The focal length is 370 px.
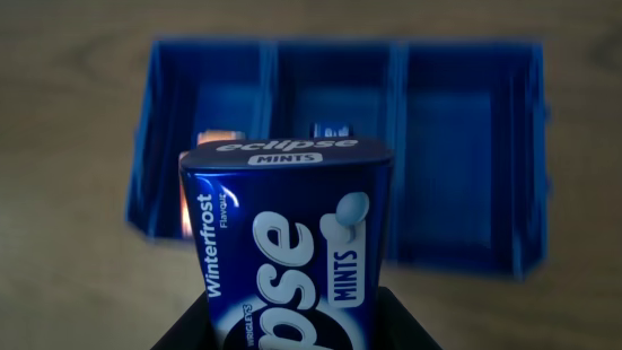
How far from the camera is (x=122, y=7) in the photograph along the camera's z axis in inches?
15.66

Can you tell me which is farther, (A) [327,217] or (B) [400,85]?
(B) [400,85]

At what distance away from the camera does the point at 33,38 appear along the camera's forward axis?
1.324 feet

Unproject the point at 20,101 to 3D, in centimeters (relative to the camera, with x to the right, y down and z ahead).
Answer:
(-31.2, -8.0, 39.1)

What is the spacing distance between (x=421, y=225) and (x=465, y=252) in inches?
1.60

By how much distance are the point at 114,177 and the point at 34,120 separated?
4.63 inches

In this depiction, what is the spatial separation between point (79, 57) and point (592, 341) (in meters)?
0.548

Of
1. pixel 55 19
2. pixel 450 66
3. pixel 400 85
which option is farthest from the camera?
pixel 55 19

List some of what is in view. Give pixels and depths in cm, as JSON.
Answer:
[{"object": "dark blue mint tin", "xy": [290, 250], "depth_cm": 6.3}, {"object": "blue three-compartment tray", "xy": [534, 162], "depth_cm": 24.6}]

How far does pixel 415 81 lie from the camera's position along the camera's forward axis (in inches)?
12.87

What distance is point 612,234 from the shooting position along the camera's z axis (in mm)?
307

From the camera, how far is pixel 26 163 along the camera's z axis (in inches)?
14.84

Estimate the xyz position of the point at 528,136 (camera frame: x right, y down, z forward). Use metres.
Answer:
(0.152, -0.027, 0.259)

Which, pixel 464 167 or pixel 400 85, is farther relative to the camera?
pixel 464 167

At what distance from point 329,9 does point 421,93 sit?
0.419 feet

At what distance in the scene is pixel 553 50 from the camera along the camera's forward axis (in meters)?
0.340

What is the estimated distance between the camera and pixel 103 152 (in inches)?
14.54

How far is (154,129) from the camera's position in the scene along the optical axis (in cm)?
28.6
